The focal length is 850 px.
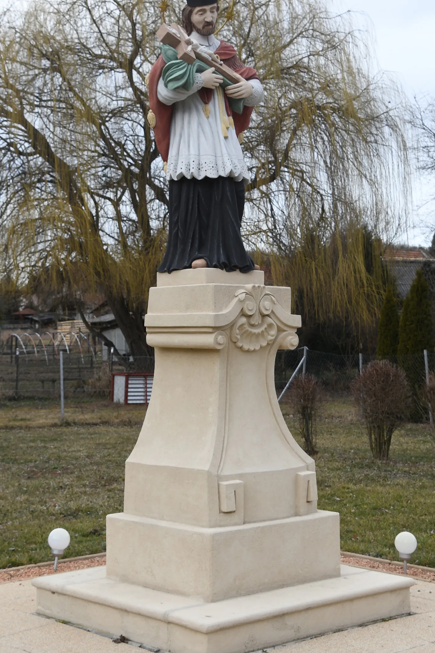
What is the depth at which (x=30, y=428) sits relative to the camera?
16138 millimetres

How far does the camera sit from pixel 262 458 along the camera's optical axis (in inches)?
211

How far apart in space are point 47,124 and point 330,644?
1590 cm

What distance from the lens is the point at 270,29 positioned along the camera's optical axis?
59.2 ft

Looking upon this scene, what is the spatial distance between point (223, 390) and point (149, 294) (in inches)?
29.8

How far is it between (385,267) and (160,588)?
15.4 m

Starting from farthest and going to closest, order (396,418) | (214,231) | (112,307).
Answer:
(112,307) → (396,418) → (214,231)

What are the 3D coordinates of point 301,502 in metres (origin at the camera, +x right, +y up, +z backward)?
(0.54, -1.12, -5.44)

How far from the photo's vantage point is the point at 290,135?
1778 cm

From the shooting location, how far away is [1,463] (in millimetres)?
11937

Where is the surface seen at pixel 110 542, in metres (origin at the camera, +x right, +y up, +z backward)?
(-0.68, -1.37, -5.43)

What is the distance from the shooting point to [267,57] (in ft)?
59.0

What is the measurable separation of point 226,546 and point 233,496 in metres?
0.29

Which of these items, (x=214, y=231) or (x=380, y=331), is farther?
(x=380, y=331)

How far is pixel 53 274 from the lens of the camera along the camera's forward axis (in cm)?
1831

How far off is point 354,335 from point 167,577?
2001cm

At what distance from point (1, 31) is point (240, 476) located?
52.0 feet

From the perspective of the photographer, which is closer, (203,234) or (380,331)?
(203,234)

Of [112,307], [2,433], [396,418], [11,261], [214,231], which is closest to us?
[214,231]

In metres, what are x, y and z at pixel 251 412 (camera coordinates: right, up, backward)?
(0.21, -0.55, -5.42)

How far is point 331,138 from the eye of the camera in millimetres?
17298

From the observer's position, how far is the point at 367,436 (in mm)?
15018

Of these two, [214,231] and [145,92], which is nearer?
[214,231]
